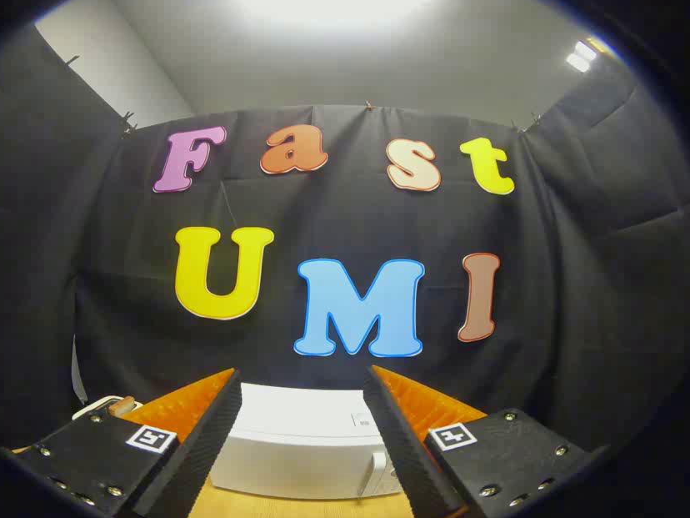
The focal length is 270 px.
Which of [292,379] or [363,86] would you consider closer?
[292,379]

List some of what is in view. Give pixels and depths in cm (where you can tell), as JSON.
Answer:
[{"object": "white microwave", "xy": [302, 445], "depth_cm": 34.2}, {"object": "handle", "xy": [378, 471]}]

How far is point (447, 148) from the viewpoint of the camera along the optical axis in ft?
2.834

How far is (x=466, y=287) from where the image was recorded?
2.374 feet

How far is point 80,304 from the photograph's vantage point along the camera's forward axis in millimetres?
603

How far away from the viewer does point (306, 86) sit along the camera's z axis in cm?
181.6

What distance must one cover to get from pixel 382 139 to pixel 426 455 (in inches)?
38.24

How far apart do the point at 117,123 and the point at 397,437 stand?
1.458m

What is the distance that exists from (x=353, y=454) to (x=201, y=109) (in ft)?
9.635

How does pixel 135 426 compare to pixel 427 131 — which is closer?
pixel 135 426

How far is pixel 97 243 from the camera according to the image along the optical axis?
0.663 m

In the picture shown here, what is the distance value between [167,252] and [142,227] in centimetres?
16.5

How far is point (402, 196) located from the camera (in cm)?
79.0

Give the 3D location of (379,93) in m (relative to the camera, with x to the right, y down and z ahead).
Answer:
(0.345, -1.548, 1.851)

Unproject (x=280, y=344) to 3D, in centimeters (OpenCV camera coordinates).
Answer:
(-16.3, 25.7, 66.5)

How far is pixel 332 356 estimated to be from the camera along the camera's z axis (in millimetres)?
666

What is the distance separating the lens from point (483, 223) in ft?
2.553

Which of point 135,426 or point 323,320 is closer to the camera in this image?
point 135,426
